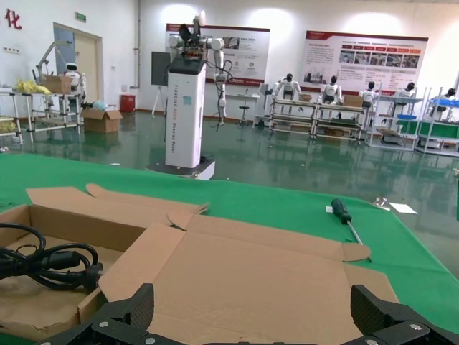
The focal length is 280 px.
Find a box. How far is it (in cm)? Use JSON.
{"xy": [102, 121], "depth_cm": 506.0}
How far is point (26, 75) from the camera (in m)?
4.803
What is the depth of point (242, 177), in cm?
341.9
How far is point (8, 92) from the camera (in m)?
3.780
